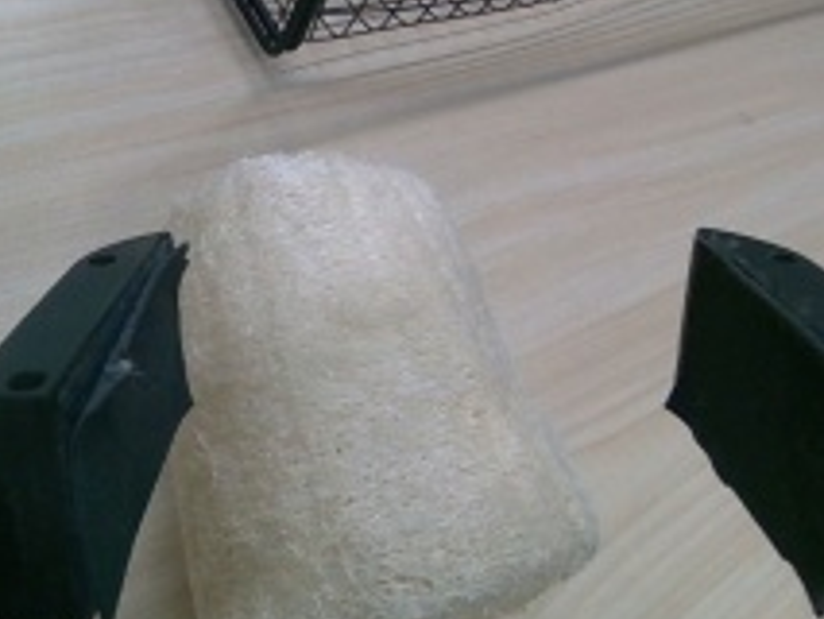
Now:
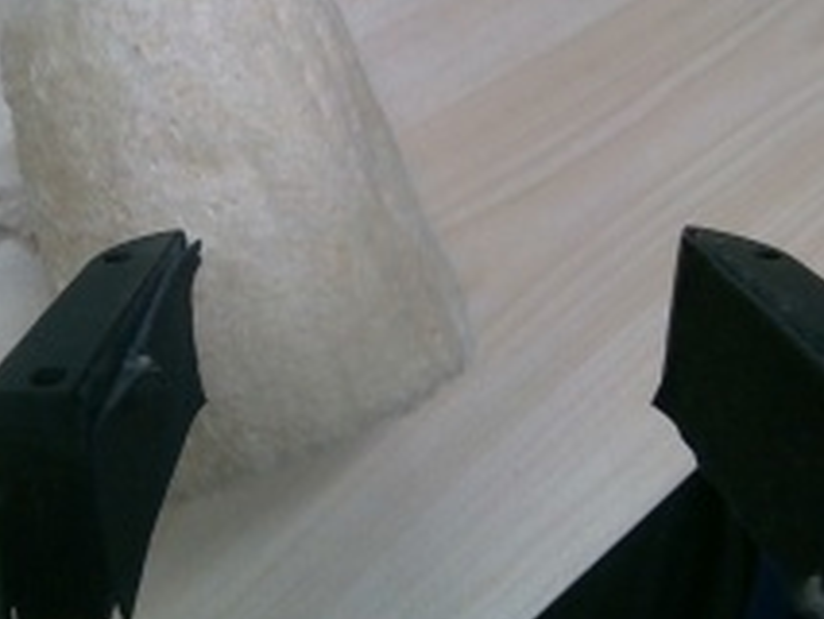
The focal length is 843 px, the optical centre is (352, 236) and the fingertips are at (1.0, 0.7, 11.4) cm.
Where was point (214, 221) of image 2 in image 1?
[362, 376]
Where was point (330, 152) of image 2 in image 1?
[466, 328]
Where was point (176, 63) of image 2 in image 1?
[333, 239]
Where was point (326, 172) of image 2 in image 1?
[463, 343]
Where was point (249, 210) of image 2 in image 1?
[394, 370]
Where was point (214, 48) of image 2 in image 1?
[366, 231]
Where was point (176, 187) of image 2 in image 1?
[327, 343]
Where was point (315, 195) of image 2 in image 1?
[454, 361]
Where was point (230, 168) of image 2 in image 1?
[377, 332]
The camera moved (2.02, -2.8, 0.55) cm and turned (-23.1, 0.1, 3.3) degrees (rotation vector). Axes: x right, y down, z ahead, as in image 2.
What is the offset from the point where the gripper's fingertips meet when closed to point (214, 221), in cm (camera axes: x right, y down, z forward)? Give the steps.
Same point in image 1: (362, 376)
Lens distortion: small
Corrected for the turn = (362, 376) rotated by (23.1, -0.1, -3.3) degrees = (359, 30)
Disparity in y = 30 - 221 = -191 px
Pixels from centre = 30 - 236 = -206 px
Depth = (focal length · move down - pixels from centre · move ahead) / disparity = (843 · (-2.8) - (-206) · 0.55) / (-191) = (-2360.4 - (-113.3)) / (-191) = -2247.1 / (-191) = 11.8 cm
Right of the camera = (x - centre x) · depth / focal length = (214 - 352) · 11.8 / 843 = -1.9 cm
Down from the camera = (y - centre y) · depth / focal length = (221 - 236) · 11.8 / 843 = -0.2 cm
From the fingertips = (right, down, depth) - fingertips = (-1.9, -0.2, 11.8) - (1.0, 0.7, 11.4) = (-2.9, -0.9, 0.4) cm
Between the fingers? maybe
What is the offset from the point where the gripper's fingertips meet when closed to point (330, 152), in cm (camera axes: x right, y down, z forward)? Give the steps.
Same point in image 1: (466, 328)
Lens distortion: small
Corrected for the turn = (466, 328) rotated by (23.1, -0.1, -3.3) degrees = (464, -27)
Disparity in y = -27 - 152 = -179 px
Pixels from centre = -27 - 236 = -263 px
Depth = (focal length · move down - pixels from centre · move ahead) / disparity = (843 · (-2.8) - (-263) · 0.55) / (-179) = (-2360.4 - (-144.65)) / (-179) = -2215.75 / (-179) = 12.4 cm
Right of the camera = (x - centre x) · depth / focal length = (330 - 352) · 12.4 / 843 = -0.3 cm
Down from the camera = (y - centre y) · depth / focal length = (152 - 236) · 12.4 / 843 = -1.2 cm
From the fingertips = (right, down, depth) - fingertips = (-0.3, -1.2, 12.4) - (1.0, 0.7, 11.4) = (-1.3, -1.9, 1.0) cm
Between the fingers? no
